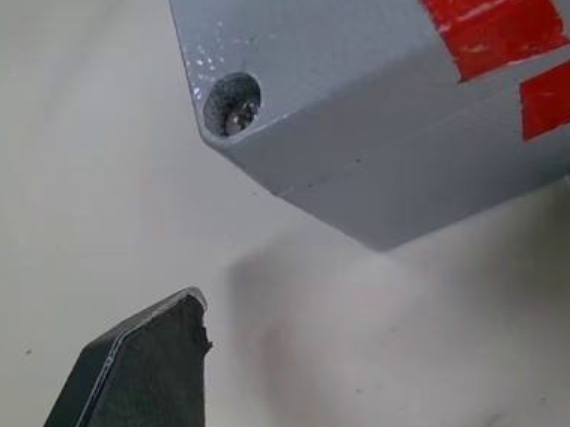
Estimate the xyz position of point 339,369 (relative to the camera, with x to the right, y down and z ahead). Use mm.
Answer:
(11, 30, 115)

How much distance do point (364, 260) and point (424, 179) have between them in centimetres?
3.3

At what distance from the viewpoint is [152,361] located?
0.089m

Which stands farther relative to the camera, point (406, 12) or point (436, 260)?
point (436, 260)

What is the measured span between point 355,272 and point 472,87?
58 millimetres

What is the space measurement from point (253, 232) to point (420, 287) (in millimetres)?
39

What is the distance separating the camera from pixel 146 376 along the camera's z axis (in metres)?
0.086

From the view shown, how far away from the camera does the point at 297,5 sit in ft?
0.232

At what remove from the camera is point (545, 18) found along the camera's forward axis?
61mm

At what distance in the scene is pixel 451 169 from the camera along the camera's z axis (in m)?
0.089

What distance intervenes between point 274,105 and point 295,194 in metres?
0.020

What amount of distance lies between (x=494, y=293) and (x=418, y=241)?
18 mm

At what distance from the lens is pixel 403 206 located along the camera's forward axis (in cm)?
9.8

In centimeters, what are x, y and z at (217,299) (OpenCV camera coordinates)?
(-1.4, 1.9, 13.0)

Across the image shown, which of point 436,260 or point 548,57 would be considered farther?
point 436,260

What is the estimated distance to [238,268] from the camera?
13.1 cm

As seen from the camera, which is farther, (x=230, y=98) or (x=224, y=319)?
(x=224, y=319)

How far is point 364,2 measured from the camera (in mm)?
66

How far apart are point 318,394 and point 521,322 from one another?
4.1cm

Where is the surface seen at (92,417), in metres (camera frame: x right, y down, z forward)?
(-0.023, 0.025, 0.074)

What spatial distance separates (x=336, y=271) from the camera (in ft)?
0.399
